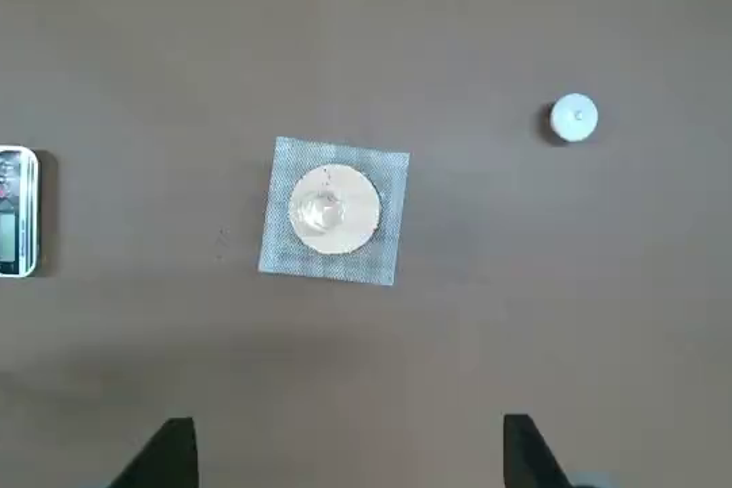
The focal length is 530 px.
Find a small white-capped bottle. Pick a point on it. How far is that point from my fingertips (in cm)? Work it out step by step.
Where the fingertips would meet: pixel (354, 419), depth ≈ 15.6 cm
Small white-capped bottle: pixel (573, 118), depth ≈ 57.7 cm
Forward = object depth - fingertip depth = 57.7 - 15.6 = 42.1 cm
Right of the fingertips ≈ 21.8 cm
Down from the fingertips ≈ -18.5 cm
Total distance = √(forward² + right² + down²) = √(42.1² + 21.8² + (-18.5)²) = 50.9 cm
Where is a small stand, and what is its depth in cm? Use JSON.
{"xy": [334, 208], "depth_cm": 48.0}
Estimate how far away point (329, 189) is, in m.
0.480
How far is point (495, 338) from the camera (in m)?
0.616
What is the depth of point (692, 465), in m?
0.624
